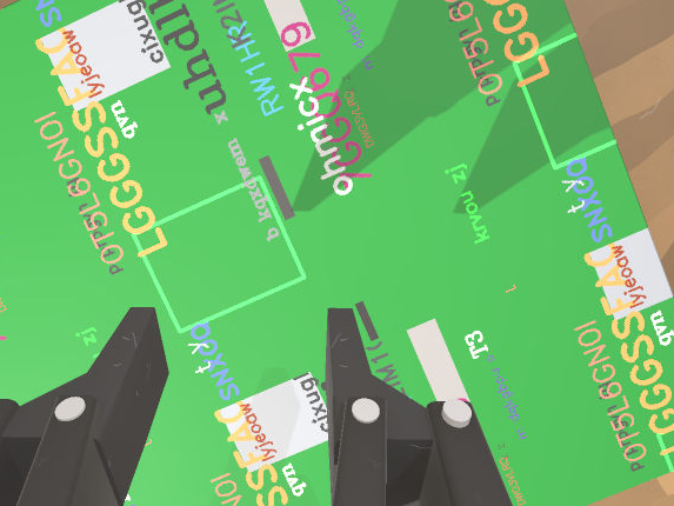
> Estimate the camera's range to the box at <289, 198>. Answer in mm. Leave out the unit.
133
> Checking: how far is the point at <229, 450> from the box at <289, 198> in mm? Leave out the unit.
79
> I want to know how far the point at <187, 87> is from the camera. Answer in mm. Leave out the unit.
127
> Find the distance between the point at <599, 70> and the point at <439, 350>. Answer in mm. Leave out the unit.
117
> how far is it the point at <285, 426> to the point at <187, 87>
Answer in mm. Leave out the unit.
104
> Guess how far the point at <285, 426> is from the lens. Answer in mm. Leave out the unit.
141
